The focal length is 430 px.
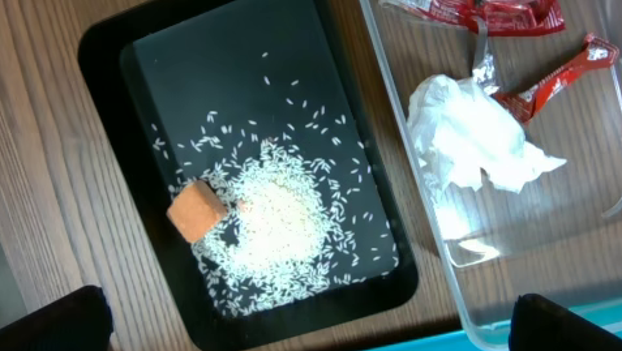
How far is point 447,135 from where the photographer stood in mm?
267

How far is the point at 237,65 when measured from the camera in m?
0.332

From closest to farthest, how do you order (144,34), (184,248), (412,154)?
(412,154), (144,34), (184,248)

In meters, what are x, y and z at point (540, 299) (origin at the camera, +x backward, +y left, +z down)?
(-0.089, -0.048, 0.026)

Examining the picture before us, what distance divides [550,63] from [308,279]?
25.5 centimetres

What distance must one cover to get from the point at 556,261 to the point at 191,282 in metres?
0.299

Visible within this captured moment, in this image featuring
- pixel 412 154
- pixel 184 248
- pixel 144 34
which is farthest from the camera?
pixel 184 248

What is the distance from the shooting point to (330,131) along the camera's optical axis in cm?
33.5

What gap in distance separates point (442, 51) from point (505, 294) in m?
0.203

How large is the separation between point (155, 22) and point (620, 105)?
14.13 inches

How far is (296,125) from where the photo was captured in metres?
0.336

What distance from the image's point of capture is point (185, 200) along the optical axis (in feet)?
1.090

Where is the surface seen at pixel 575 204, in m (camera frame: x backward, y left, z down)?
(-0.330, -0.208, 0.023)

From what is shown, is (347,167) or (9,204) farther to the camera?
(9,204)

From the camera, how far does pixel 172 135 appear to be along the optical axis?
34.7 centimetres

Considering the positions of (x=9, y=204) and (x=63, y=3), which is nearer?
(x=63, y=3)

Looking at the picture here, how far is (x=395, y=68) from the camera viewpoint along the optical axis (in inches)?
12.75

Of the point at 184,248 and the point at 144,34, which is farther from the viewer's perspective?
the point at 184,248

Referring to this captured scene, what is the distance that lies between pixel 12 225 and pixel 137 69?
18.6 centimetres

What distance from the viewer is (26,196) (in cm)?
37.2

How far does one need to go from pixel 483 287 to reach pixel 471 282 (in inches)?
0.42

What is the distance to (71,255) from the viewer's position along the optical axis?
0.378 m

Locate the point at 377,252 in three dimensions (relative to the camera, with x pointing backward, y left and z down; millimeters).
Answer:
(-350, -55, 63)
